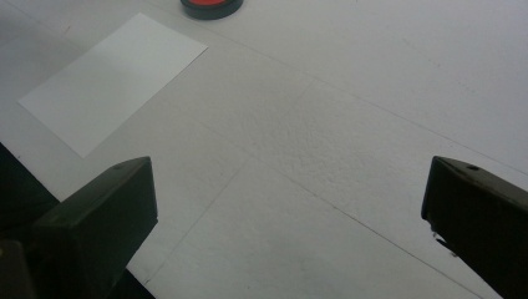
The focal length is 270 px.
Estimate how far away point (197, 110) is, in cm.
22.6
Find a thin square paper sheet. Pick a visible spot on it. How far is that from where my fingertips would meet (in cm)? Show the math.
Where the fingertips would meet: at (284, 164), depth: about 11.2 cm
Thin square paper sheet: at (92, 96), depth: about 24.2 cm
Ahead = object depth - fingertip depth = 24.2 - 11.2 = 13.0 cm
Right of the fingertips: about -16.2 cm
Down from the fingertips: about -5.4 cm
Distance = sqrt(ahead^2 + right^2 + down^2) = sqrt(13.0^2 + (-16.2)^2 + (-5.4)^2) = 21.5 cm
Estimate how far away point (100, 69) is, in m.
0.259
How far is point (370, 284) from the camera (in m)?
0.154
